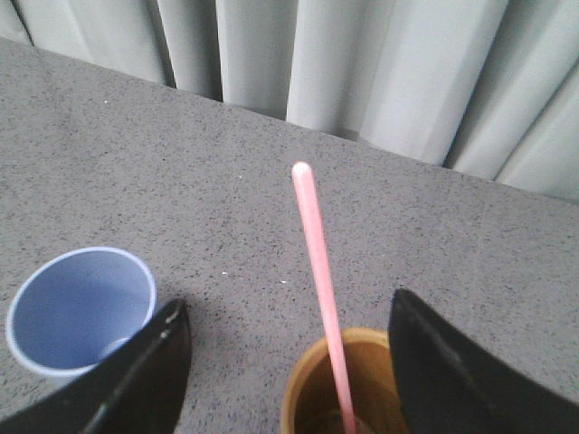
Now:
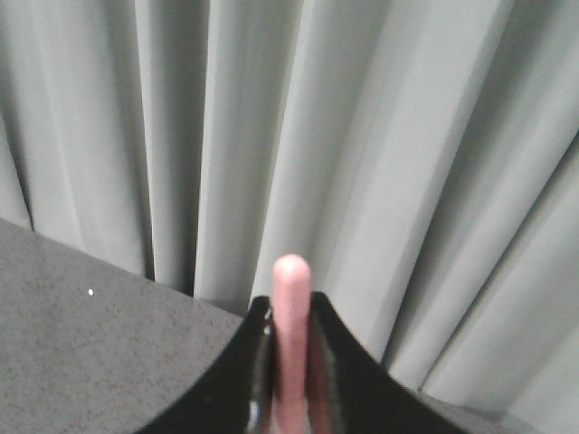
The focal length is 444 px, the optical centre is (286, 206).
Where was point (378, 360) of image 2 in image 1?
[445, 151]
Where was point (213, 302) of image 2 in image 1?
[245, 107]
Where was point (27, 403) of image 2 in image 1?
[51, 210]
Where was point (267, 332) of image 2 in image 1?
on the gripper
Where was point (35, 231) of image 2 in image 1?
[35, 45]
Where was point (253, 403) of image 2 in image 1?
on the gripper
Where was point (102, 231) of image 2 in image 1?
[105, 30]
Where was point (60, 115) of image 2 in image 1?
out of view
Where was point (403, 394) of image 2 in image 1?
on the gripper
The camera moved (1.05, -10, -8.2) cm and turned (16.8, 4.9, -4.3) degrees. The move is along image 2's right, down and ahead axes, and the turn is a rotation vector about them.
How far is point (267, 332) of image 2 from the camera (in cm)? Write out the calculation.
Match in image 1: it moves with the camera, so can't triangulate
Depth ≈ 9.2 cm
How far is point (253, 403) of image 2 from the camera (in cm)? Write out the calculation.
Match in image 1: it moves with the camera, so can't triangulate
Depth ≈ 6.9 cm
